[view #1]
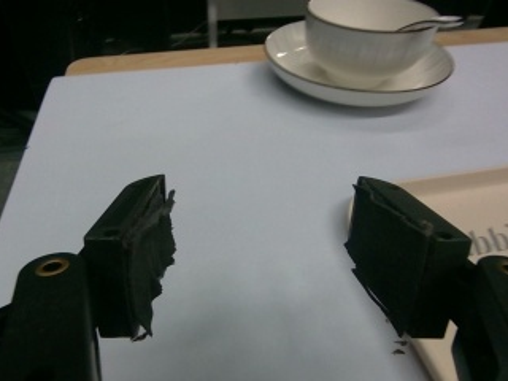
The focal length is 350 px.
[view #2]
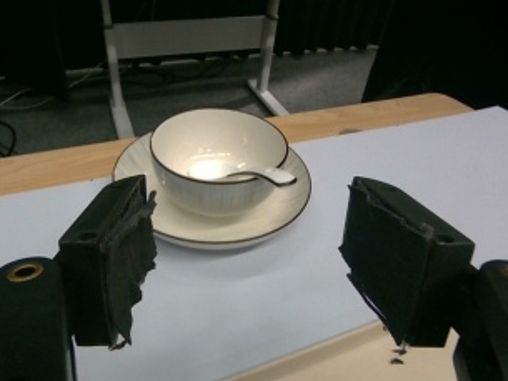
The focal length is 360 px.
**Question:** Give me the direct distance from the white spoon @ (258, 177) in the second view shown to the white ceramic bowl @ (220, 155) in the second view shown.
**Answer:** Roughly 10 cm.

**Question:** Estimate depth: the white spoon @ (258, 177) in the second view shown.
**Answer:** I'd estimate 26 cm.

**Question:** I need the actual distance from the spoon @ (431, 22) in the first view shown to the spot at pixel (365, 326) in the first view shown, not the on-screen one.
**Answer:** Roughly 27 cm.

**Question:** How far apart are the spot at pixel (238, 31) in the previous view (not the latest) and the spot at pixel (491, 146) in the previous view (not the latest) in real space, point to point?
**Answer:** Just about 205 cm.

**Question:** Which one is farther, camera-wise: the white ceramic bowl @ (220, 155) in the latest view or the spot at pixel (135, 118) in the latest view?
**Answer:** The spot at pixel (135, 118) in the latest view is further.

